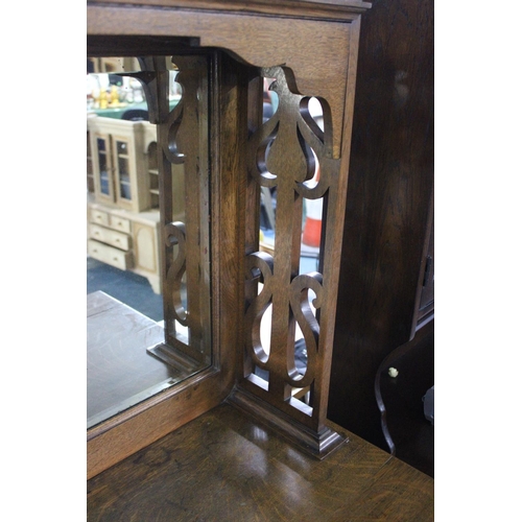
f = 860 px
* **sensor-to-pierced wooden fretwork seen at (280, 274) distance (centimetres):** 100.4
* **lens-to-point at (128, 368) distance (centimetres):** 99.3
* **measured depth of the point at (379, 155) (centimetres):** 109.0
